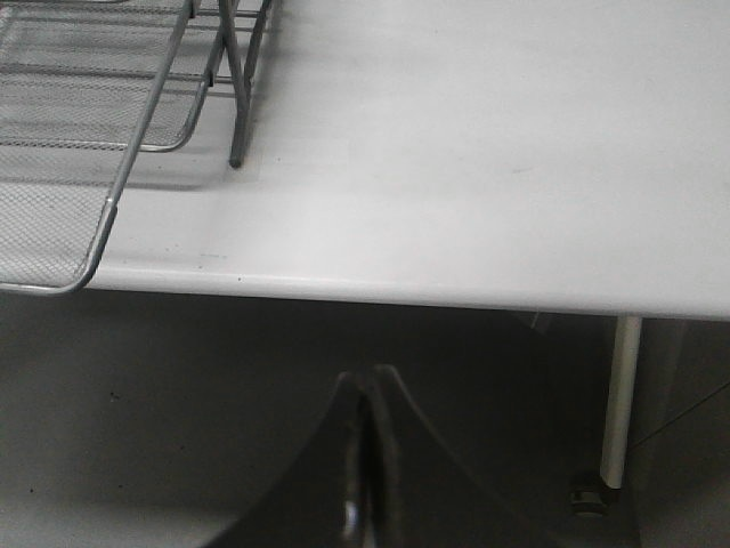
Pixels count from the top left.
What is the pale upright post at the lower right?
A table leg
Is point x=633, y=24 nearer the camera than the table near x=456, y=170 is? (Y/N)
N.
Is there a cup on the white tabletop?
No, there isn't
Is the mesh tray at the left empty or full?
The visible part is empty
